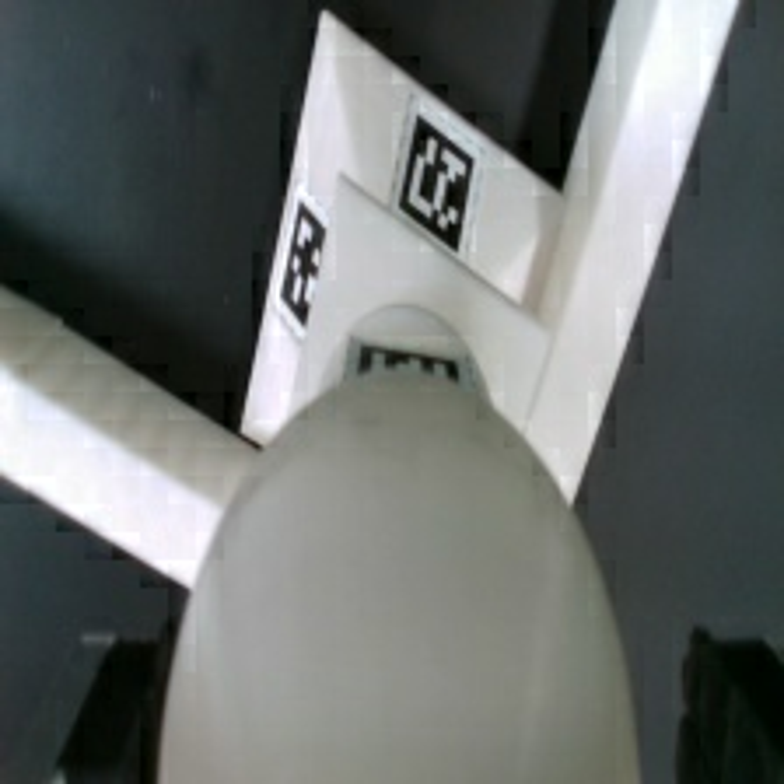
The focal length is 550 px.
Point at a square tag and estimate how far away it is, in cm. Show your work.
Position in the image: (435, 187)
Opposite edges: (397, 171), (476, 184)
Size in pixels = √((476 - 397)² + (184 - 171)²) = 80 px
Physical size ≈ 2.5 cm
Depth = focal length · physical size / size in pixels = 550 · 2.5 / 80 = 17.2 cm
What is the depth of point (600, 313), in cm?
16.7
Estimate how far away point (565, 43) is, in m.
0.181
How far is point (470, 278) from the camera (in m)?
0.132
